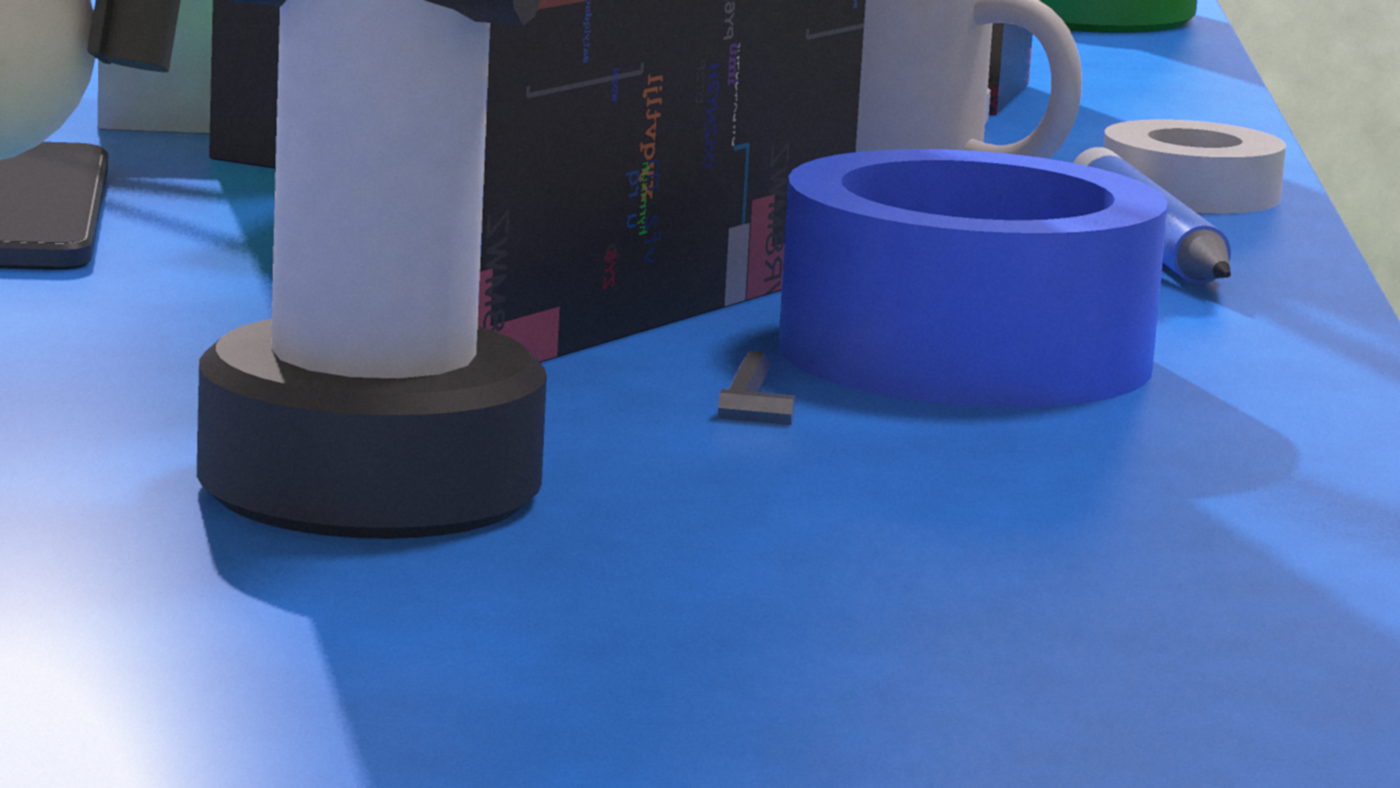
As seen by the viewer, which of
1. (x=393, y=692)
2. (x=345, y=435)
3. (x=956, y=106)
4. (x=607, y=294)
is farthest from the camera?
(x=956, y=106)

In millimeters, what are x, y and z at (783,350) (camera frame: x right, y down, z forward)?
(23, -12, 1097)

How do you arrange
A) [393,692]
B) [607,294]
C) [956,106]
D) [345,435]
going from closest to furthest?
[393,692]
[345,435]
[607,294]
[956,106]

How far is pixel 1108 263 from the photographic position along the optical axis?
106.0cm

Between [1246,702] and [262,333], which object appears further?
[262,333]

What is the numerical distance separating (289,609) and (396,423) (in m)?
0.06

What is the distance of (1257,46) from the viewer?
4.39 m

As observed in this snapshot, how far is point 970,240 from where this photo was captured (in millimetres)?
1046

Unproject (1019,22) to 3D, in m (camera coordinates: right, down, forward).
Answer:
(0.101, -0.118, 1.255)

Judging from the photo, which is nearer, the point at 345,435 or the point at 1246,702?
the point at 1246,702

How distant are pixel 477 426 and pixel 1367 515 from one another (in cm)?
22.7

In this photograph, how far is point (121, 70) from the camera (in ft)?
4.37

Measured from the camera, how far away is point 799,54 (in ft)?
3.78

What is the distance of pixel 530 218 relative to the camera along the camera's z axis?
105.8cm

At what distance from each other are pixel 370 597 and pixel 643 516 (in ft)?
0.31

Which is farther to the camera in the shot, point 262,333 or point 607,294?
point 607,294

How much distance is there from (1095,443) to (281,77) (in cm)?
24.4

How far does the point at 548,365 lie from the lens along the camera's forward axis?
1.07 metres

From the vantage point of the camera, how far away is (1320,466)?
102.0cm

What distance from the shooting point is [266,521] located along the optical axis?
3.020 ft

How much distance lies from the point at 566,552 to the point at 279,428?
0.07 metres

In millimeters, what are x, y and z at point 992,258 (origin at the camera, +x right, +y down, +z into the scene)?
(77, -36, 1047)

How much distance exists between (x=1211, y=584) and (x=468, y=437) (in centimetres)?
17.6
